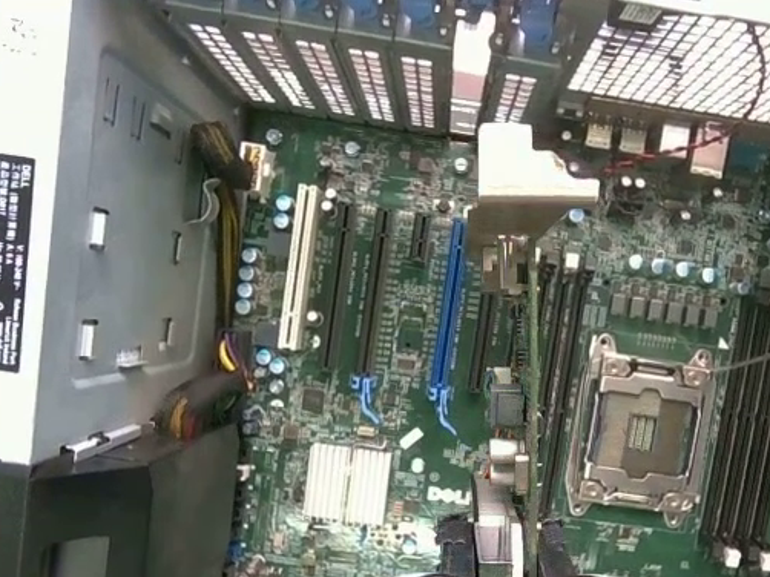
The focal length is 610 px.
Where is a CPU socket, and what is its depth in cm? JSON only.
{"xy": [643, 416], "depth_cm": 33.5}
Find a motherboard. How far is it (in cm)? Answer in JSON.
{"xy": [391, 359], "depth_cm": 32.9}
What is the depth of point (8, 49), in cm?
17.5
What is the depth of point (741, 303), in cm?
33.5
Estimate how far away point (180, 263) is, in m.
0.272
